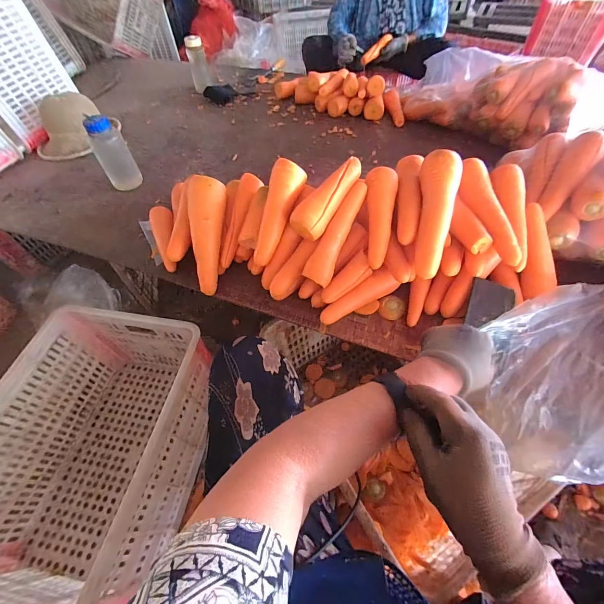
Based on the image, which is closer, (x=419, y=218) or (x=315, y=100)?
(x=419, y=218)

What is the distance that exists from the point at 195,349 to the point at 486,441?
537 millimetres

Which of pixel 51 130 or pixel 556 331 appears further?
pixel 51 130

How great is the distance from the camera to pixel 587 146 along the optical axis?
0.54 meters

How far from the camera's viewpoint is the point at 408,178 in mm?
561

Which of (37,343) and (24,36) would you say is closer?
(37,343)

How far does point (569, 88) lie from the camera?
2.467ft

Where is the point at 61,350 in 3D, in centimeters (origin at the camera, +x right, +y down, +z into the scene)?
(-55.3, 11.1, 69.6)

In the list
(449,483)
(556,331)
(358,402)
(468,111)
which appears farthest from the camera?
(468,111)

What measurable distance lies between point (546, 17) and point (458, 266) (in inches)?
71.13

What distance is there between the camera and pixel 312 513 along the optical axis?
0.41 meters

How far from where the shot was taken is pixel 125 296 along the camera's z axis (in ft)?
3.37

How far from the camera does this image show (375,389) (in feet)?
1.09

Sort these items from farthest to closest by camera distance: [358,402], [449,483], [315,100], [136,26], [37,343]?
1. [136,26]
2. [315,100]
3. [37,343]
4. [358,402]
5. [449,483]

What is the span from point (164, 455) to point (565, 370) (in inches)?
28.24

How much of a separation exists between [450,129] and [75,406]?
134.2cm

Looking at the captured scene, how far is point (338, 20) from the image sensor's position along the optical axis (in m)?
1.32

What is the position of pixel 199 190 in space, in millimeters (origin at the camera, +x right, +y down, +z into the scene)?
(-201, -219, 592)

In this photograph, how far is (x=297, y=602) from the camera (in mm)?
260

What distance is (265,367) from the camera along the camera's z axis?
46.2 centimetres

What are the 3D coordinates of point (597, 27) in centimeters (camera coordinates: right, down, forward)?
(132.7, -123.4, 135.7)

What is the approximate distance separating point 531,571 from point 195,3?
3.00m

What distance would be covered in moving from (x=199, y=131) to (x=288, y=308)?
2.545ft
